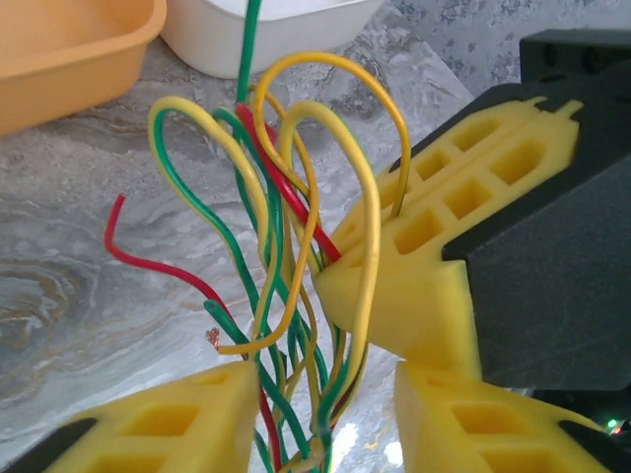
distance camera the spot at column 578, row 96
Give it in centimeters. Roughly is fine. 8 centimeters
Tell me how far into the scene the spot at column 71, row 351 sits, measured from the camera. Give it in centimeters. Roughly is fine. 21 centimeters
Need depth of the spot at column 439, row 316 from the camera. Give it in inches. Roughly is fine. 3 inches
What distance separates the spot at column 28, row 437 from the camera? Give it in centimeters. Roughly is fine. 19 centimeters
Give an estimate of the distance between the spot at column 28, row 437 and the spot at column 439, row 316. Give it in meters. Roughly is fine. 0.22 meters
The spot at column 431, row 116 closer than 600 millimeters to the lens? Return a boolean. True
